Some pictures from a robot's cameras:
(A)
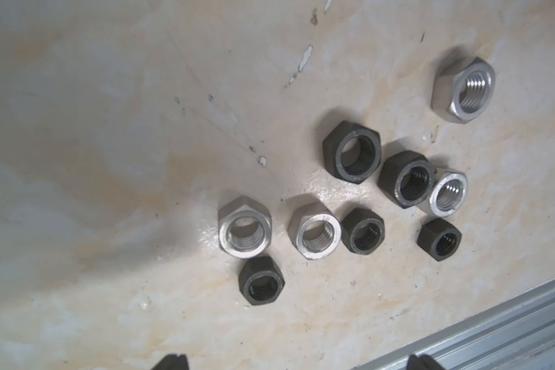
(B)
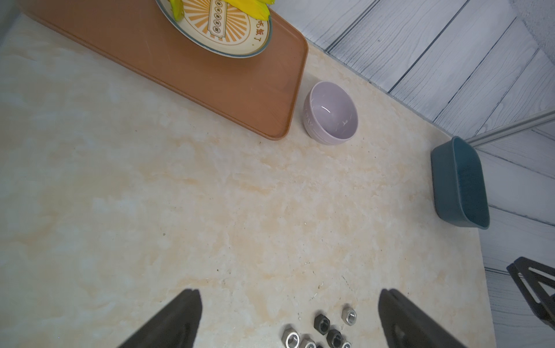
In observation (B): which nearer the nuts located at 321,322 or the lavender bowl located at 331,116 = nuts
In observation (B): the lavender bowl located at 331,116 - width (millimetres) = 116
